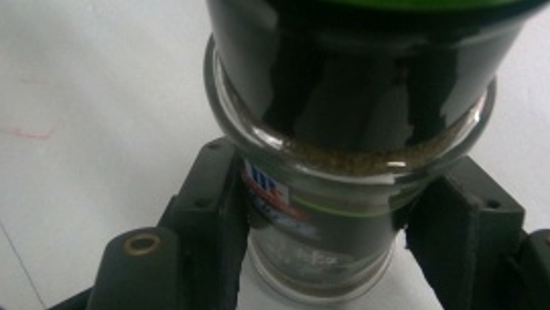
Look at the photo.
**Question:** Figure out whether the spot at pixel [181, 163] or the spot at pixel [212, 308] is nearer the camera.
**Answer:** spot at pixel [212, 308]

**Question:** Figure out whether the spot at pixel [1, 161] or the spot at pixel [151, 23] is nearer the camera.
**Answer:** spot at pixel [1, 161]

**Question:** Figure out whether the spot at pixel [240, 294] or the spot at pixel [297, 120] is nearer the camera.
**Answer:** spot at pixel [297, 120]

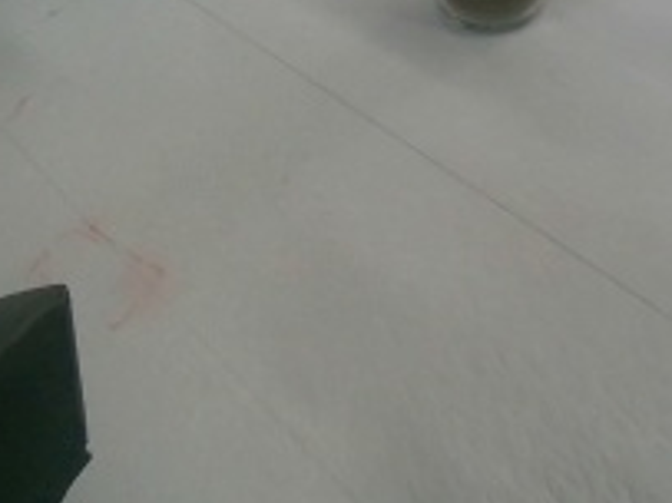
**Question:** Figure out whether the spot at pixel [524, 392] or the spot at pixel [663, 47] is nearer the camera.
**Answer:** spot at pixel [524, 392]

**Question:** Figure out whether the spot at pixel [590, 464] or the spot at pixel [607, 137] is nearer the camera.
**Answer:** spot at pixel [590, 464]

**Question:** Figure out whether the spot at pixel [448, 461] or the spot at pixel [51, 28] is nearer the camera.
**Answer:** spot at pixel [448, 461]

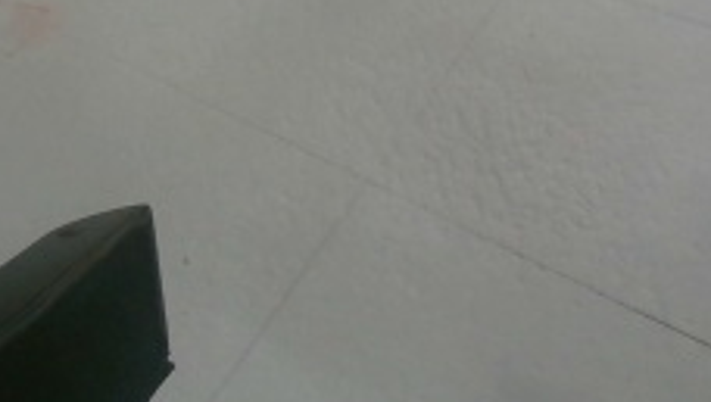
**Question:** Figure out whether the spot at pixel [338, 387] or the spot at pixel [129, 14] is nearer the camera.
**Answer:** spot at pixel [338, 387]

**Question:** Figure out whether the spot at pixel [706, 247] or the spot at pixel [388, 176] is nearer the camera.
**Answer:** spot at pixel [706, 247]

**Question:** Figure out whether the spot at pixel [291, 269] or the spot at pixel [341, 14] is nearer the camera.
**Answer:** spot at pixel [291, 269]

